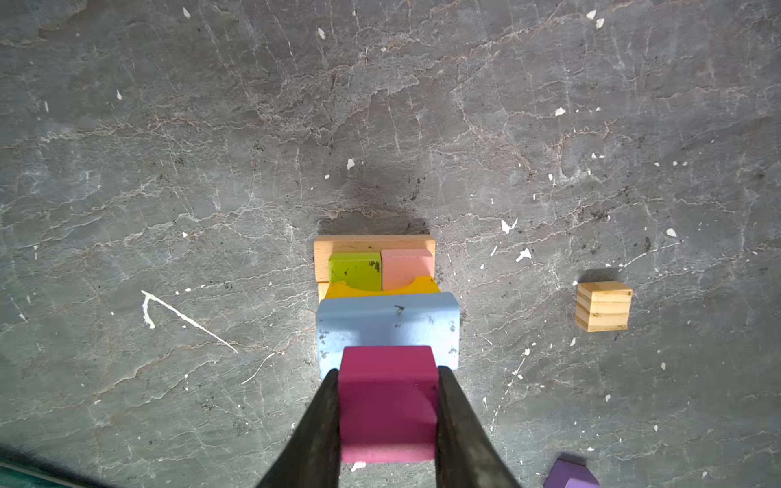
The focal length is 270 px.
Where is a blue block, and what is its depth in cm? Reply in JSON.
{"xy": [391, 319], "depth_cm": 11.2}
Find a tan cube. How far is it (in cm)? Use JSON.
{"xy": [603, 300], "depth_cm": 18.9}
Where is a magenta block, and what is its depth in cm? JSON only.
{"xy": [389, 378], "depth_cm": 8.1}
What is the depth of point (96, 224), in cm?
16.7
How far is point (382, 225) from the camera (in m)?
0.180
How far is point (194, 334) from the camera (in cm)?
18.5
